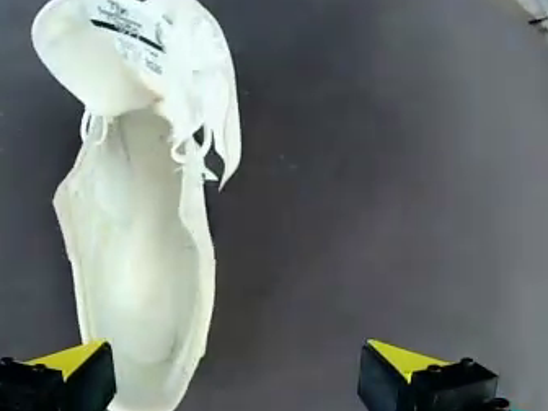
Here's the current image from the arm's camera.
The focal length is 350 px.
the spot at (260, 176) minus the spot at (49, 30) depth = 18.2 cm
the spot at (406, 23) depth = 34.3 cm
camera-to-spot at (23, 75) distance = 22.9 cm
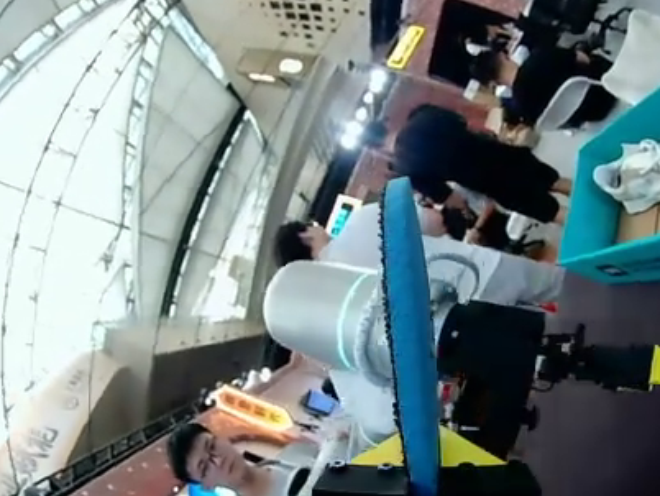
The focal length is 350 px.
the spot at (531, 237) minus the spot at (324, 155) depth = -439.2 cm
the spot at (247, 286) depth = 712.4 cm
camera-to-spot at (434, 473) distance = 6.9 cm
